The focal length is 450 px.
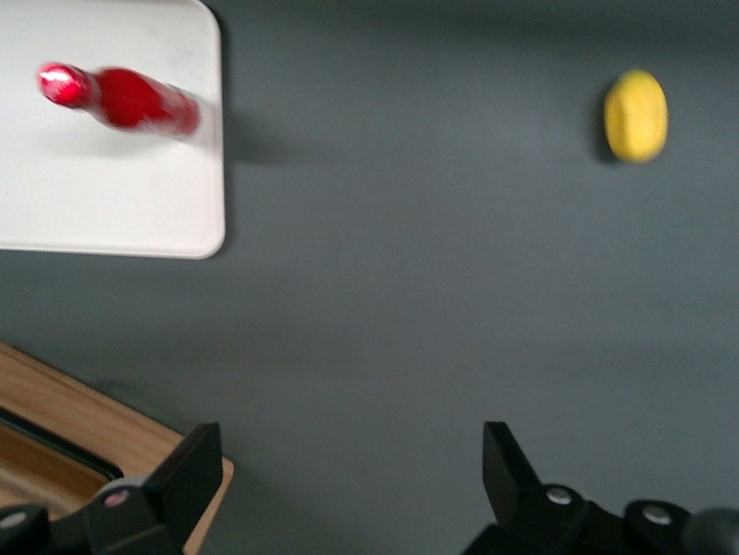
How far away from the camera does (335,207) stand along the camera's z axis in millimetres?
499

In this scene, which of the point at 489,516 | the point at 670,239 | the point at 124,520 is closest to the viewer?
the point at 124,520

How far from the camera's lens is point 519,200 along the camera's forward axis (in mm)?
503

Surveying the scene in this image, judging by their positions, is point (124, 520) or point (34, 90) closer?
point (124, 520)

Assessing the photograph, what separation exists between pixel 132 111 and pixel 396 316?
336 mm

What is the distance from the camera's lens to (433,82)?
470 millimetres

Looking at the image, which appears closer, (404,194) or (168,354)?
(404,194)

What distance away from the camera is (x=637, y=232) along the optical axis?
0.517m

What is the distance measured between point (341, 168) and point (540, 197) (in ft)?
0.746

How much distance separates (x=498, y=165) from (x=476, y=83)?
0.295 ft

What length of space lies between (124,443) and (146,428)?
0.038 metres

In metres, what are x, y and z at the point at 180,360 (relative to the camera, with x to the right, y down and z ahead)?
(-0.237, 0.100, 0.540)

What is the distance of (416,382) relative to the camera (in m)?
0.556

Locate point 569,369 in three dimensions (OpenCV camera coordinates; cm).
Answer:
(24.5, 11.5, 55.8)

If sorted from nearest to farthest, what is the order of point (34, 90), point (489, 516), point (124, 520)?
point (124, 520) → point (34, 90) → point (489, 516)

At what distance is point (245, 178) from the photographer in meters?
0.490

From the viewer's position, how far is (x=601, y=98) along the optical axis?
479mm

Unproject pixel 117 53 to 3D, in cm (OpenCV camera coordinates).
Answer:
(-26.6, -23.1, 45.4)

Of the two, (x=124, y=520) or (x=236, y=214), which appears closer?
(x=124, y=520)

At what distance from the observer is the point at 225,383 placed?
549 millimetres

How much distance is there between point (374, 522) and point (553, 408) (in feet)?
0.938

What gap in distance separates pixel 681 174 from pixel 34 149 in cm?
71.7

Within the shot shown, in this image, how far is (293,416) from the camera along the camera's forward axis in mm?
563
